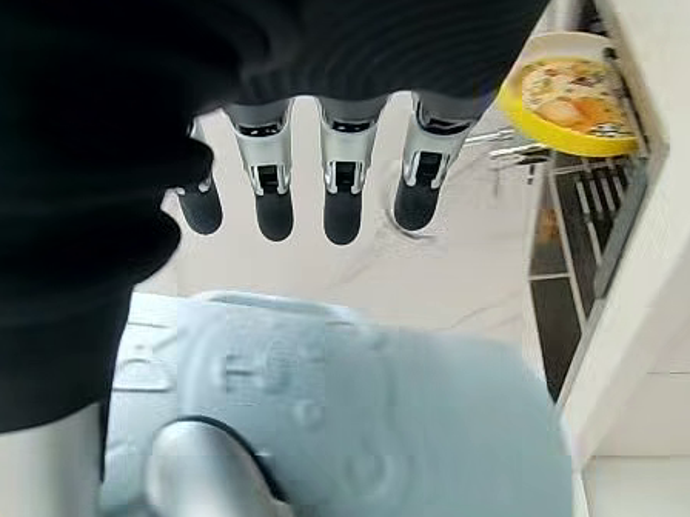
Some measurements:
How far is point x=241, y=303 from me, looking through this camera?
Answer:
Looks like 0.133 meters.
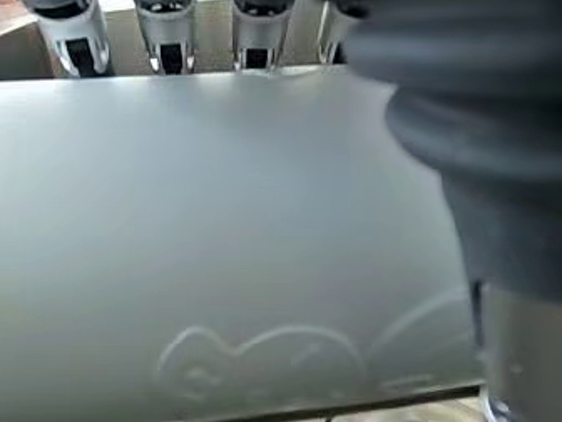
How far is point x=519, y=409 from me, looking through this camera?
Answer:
Looks like 0.083 meters.
